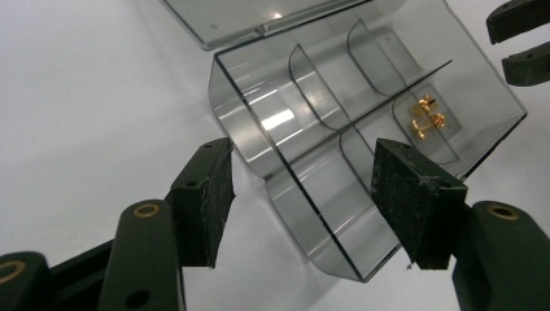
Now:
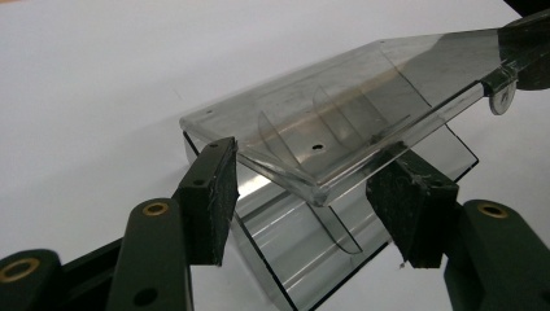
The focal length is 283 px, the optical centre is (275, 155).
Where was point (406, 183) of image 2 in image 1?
on the gripper
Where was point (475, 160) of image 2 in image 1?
[523, 112]
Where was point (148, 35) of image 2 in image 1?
out of view
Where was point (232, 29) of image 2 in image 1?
out of view
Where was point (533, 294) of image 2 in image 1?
on the gripper
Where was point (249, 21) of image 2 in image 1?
out of view
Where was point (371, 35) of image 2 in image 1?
out of view
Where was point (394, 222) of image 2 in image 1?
on the gripper
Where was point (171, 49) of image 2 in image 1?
out of view
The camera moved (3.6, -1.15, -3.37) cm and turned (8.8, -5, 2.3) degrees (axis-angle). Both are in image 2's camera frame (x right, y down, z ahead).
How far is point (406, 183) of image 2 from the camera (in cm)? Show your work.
Match in image 1: it moves with the camera, so can't triangulate
Estimated depth ≈ 7.5 cm
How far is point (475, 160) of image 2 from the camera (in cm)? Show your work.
Match in image 1: (523, 112)
Lens distortion: small
With the camera's turn undone = (523, 112) rotated by (-8.8, 5, -2.3) degrees = (565, 143)
Shift in x = 565 - 475 = 90 px
Pixels from centre = 565 - 275 = 290 px
Depth = (focal length * move right - pixels from centre * move ahead) / shift = (283 * 3.6 - 290 * (-3.37)) / 90 = (1018.8 - (-977.3)) / 90 = 1996.1 / 90 = 22.2 cm
